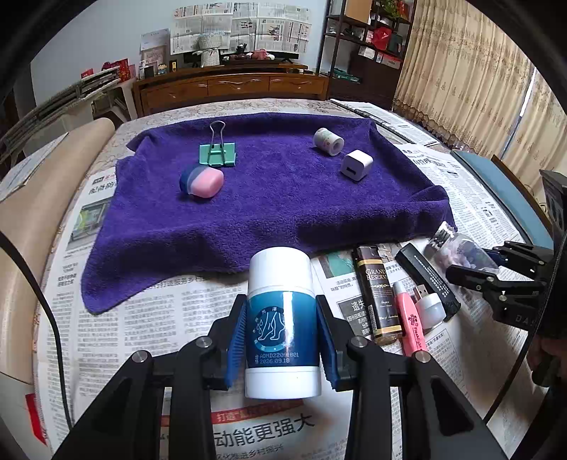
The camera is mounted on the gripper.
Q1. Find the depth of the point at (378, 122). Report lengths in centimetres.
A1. 41.1 centimetres

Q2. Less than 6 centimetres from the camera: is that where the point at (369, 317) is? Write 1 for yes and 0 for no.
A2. 0

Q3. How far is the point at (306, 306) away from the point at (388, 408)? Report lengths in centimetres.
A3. 5.9 centimetres

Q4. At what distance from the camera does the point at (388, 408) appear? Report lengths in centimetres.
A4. 4.3 centimetres

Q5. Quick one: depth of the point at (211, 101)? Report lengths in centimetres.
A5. 156.7 centimetres

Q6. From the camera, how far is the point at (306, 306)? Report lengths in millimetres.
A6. 96 millimetres

